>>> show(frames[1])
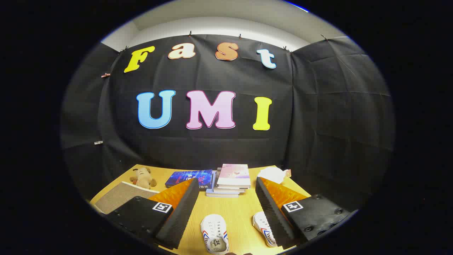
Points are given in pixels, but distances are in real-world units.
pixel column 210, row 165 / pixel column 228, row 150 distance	205 mm
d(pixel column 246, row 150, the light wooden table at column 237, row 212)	604 mm
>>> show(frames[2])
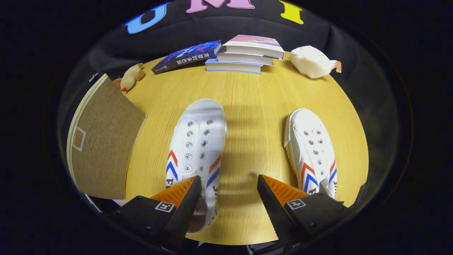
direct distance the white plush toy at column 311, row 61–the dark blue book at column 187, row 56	391 mm
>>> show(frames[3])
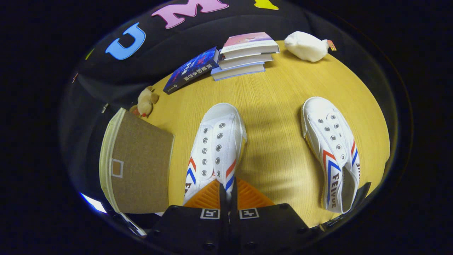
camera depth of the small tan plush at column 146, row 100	435 mm
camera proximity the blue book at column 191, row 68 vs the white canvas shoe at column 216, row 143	the white canvas shoe
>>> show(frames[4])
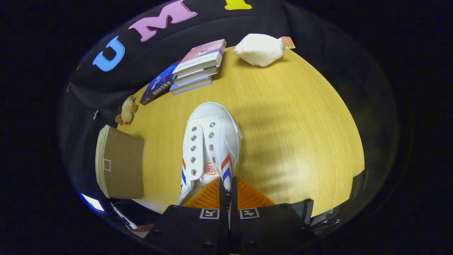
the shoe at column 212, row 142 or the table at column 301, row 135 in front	the shoe
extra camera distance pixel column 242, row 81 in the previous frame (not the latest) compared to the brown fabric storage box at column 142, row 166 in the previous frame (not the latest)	117 mm
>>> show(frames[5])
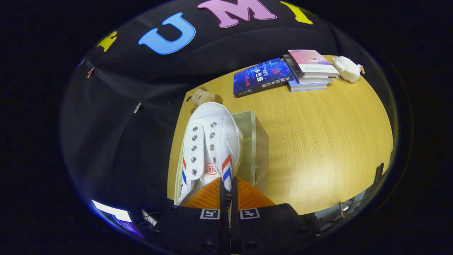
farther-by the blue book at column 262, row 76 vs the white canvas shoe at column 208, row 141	268 mm
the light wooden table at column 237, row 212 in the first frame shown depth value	379 mm
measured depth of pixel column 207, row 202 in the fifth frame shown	85 mm
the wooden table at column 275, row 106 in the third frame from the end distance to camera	234 mm
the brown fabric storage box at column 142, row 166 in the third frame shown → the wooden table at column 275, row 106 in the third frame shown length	332 mm
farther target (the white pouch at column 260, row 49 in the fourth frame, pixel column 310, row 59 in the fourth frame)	pixel column 310, row 59 in the fourth frame
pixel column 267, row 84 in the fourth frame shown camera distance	295 mm
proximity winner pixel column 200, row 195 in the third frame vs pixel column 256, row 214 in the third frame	pixel column 256, row 214 in the third frame
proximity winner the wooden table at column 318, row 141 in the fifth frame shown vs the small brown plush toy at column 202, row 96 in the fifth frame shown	the wooden table
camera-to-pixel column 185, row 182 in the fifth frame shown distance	130 mm
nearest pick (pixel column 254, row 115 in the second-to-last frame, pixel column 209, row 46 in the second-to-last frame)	pixel column 254, row 115 in the second-to-last frame
